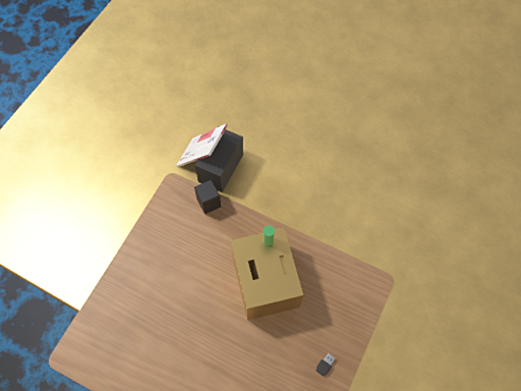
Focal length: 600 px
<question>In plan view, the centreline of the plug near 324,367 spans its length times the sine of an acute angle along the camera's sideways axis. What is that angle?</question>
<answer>35 deg.</answer>
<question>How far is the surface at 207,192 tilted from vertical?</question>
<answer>89 deg.</answer>
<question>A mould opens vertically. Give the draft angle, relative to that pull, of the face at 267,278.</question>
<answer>90 deg.</answer>
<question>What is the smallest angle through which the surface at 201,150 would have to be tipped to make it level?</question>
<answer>54 deg.</answer>
